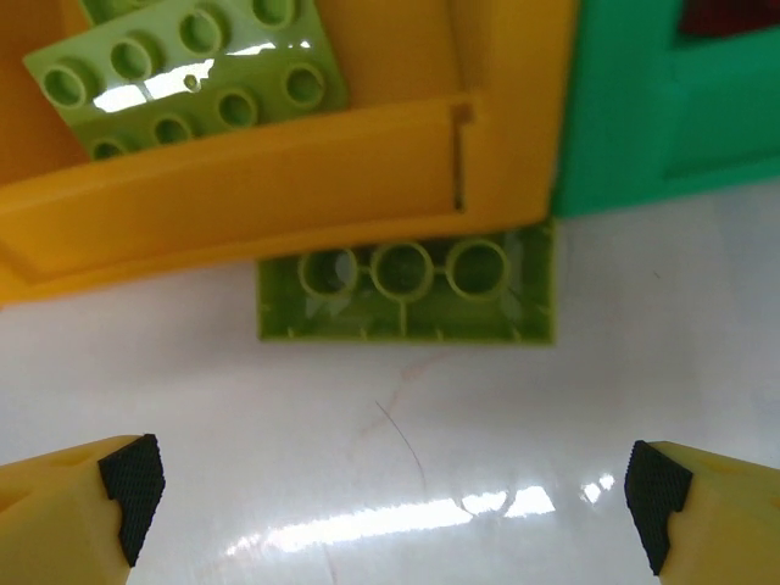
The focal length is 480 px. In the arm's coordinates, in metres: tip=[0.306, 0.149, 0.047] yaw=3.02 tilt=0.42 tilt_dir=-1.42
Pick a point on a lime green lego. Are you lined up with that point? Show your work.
Lime green lego: at (469, 289)
Spot straight below the gripper: (408, 412)
Error right in the image ≈ 0.015 m
Error up in the image ≈ 0.033 m
Image right, in the arm's axes = (cos(yaw), sin(yaw)) = (cos(3.02), sin(3.02)) = (-0.993, 0.121)
Image up, in the arm's axes = (-sin(yaw), cos(yaw)) = (-0.121, -0.993)
Move = error right × image right + error up × image up = 0.015 × (-0.993, 0.121) + 0.033 × (-0.121, -0.993) = (-0.019, -0.031) m
Target = tip + move = (0.306, 0.149) + (-0.019, -0.031) = (0.287, 0.118) m
Length of the move = √((-0.019)² + (-0.031)²) = 0.036 m
Lined up (within 0.02 m)? 0.036 ≥ 0.02, so no
